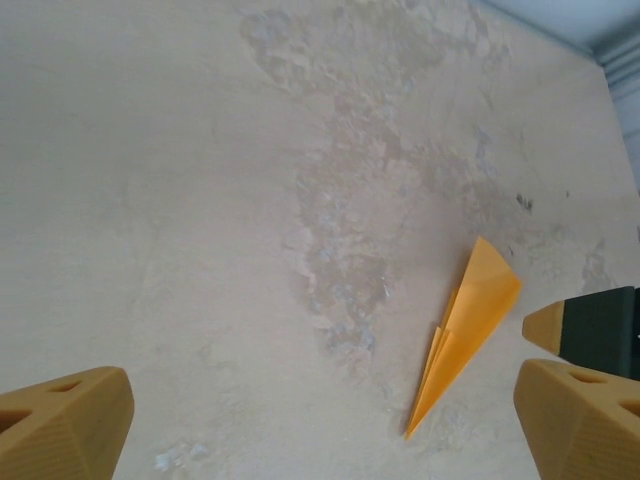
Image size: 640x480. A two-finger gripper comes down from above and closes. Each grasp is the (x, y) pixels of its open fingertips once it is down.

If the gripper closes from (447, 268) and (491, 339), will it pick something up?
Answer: Yes

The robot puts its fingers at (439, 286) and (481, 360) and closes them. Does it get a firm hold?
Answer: Yes

